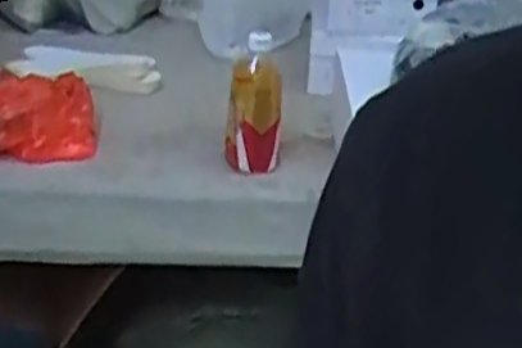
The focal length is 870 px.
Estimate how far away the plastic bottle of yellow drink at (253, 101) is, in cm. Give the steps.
Opposite edges: (259, 29), (250, 173)
Physical size ≈ 18.6 cm
Apparent size = √((259 − 250)² + (173 − 29)²) = 144 px
Distance = focal length × physical size ÷ apparent size = 870 × 18.6 ÷ 144 = 112.4 cm
